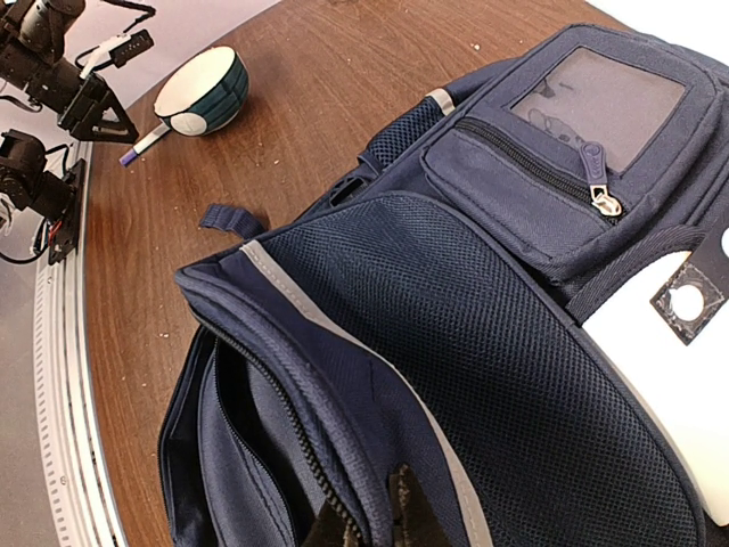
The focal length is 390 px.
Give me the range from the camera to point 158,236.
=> Maybe 367 millimetres.
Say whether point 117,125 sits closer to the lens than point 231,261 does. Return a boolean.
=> False
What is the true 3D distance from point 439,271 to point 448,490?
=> My estimate is 88 millimetres.
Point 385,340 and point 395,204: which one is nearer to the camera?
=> Looks like point 385,340.
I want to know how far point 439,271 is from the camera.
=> Approximately 162 millimetres.
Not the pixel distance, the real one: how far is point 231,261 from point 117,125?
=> About 354 millimetres, straight-line.
